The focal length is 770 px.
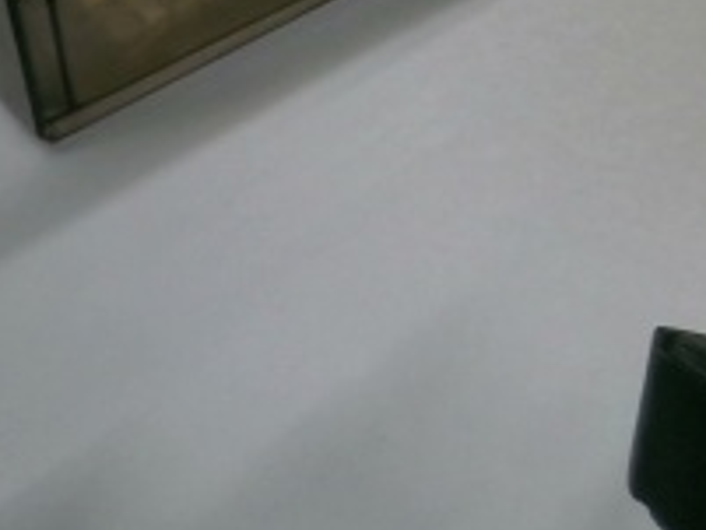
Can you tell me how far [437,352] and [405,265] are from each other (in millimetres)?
19

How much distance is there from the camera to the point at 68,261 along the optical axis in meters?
0.139

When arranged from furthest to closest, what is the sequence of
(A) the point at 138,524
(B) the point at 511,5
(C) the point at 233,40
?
1. (B) the point at 511,5
2. (C) the point at 233,40
3. (A) the point at 138,524

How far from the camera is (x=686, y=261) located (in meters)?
0.166

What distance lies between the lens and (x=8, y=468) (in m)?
0.116

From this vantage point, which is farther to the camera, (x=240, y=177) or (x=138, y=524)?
(x=240, y=177)

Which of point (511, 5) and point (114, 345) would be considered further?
point (511, 5)

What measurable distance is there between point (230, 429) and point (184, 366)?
1.4 centimetres

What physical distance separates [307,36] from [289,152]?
0.037 m

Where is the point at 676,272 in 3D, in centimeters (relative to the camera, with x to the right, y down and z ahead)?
(6.2, 0.2, 16.4)

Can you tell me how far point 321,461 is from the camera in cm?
12.8

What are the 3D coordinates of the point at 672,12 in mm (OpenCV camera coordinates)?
(77, -62, 211)

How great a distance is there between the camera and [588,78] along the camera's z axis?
0.193 meters

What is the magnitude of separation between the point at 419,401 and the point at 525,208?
5.1 cm

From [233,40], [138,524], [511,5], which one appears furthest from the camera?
[511,5]

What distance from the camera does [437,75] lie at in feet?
0.607

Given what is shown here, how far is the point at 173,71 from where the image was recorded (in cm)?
16.7

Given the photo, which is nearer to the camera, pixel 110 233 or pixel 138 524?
pixel 138 524

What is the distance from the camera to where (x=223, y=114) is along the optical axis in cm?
16.7

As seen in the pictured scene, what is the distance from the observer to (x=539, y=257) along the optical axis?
6.32 inches

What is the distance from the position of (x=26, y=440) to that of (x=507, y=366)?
86mm

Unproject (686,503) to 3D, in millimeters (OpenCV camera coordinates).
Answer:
(35, 26, 89)

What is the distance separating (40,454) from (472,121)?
0.116 m
